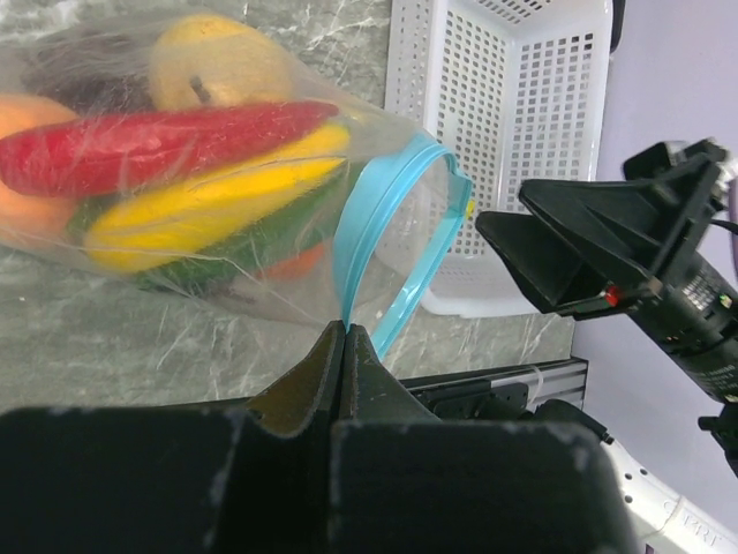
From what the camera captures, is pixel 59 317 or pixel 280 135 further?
pixel 59 317

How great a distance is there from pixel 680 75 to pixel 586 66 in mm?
310

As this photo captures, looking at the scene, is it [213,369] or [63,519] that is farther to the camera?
[213,369]

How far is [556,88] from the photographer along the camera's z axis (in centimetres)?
51.1

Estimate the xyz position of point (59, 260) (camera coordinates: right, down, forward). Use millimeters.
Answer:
(-197, -13, 286)

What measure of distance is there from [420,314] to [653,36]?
613 millimetres

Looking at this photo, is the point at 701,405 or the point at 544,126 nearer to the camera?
the point at 544,126

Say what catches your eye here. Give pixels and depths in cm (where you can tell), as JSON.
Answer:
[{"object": "teal zipper", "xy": [386, 219]}, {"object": "red chili", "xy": [150, 144], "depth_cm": 19.2}]

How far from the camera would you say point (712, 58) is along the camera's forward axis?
2.126ft

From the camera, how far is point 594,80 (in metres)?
0.486

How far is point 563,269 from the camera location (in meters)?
0.298

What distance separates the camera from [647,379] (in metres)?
0.706

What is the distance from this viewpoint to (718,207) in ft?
0.847

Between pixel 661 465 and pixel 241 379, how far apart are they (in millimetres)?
671

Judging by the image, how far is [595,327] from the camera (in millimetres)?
770

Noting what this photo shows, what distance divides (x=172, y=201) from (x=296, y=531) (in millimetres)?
171

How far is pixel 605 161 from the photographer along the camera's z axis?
2.497ft

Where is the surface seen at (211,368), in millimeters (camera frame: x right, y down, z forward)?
(-127, 72, 366)
